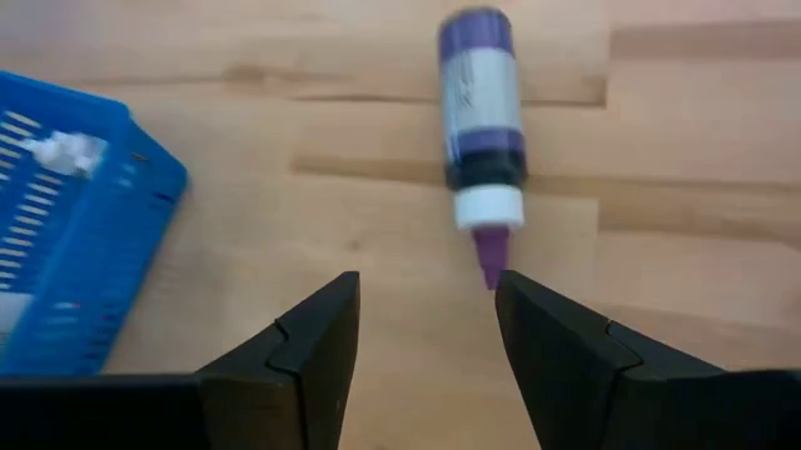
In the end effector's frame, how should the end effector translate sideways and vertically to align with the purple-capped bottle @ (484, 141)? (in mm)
It's 23 millimetres to the right and 30 millimetres up.
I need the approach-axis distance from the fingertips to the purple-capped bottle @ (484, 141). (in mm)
66 millimetres.
